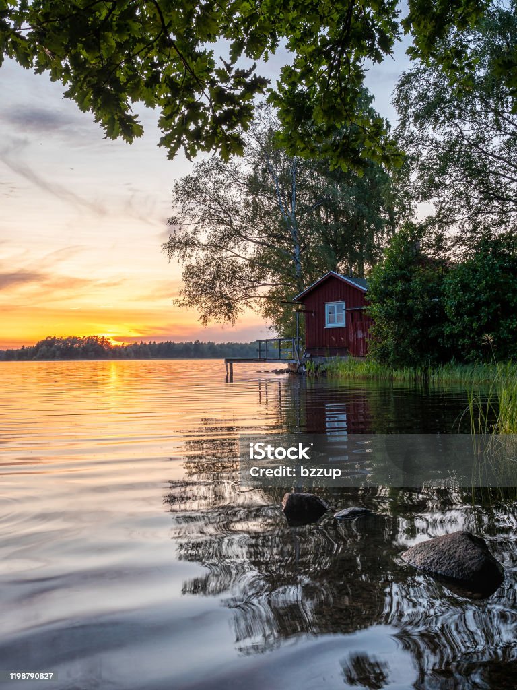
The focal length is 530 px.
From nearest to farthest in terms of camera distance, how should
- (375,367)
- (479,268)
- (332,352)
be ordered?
1. (479,268)
2. (375,367)
3. (332,352)

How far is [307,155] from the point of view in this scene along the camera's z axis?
6.99 metres

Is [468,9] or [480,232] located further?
[480,232]

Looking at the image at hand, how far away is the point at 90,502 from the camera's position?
431cm

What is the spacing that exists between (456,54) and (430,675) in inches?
324

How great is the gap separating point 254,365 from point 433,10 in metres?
47.6

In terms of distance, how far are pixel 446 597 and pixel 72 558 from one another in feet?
6.89

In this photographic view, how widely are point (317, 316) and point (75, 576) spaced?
104 ft

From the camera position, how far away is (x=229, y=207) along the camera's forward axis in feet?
119

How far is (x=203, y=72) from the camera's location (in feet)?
17.7

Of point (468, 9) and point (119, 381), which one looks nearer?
point (468, 9)

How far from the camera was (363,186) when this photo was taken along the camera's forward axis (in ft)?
124

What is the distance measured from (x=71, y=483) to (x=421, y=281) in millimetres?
20086

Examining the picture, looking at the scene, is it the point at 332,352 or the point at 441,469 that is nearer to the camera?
the point at 441,469

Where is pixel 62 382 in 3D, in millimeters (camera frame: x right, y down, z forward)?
(-9766, 1859, 26219)

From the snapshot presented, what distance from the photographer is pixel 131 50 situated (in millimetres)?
4758

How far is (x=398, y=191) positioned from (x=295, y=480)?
80.7 feet

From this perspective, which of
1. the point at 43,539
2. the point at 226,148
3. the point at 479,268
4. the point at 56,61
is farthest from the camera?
the point at 479,268

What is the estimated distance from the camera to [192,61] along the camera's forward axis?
5371 mm

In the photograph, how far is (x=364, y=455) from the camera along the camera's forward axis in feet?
20.6

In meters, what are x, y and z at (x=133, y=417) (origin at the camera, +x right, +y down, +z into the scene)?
(-2.46, 1.42, 10.36)

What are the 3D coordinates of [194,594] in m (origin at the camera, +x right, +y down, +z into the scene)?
(-0.32, 1.25, 2.64)

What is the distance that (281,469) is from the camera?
5.52 m
